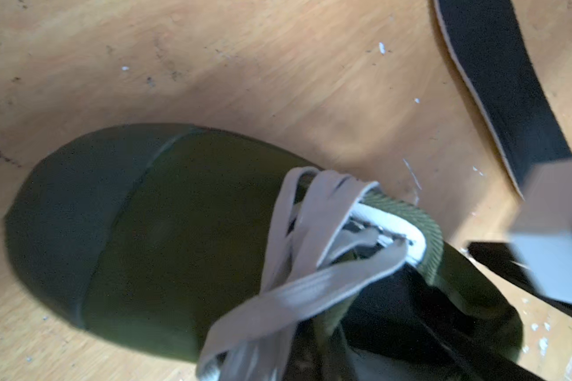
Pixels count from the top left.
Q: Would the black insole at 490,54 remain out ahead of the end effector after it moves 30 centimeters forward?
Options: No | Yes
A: No
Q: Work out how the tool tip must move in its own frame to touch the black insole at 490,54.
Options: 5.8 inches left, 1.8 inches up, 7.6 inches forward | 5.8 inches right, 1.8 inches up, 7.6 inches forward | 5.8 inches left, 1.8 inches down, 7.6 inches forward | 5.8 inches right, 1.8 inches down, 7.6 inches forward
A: 5.8 inches right, 1.8 inches up, 7.6 inches forward
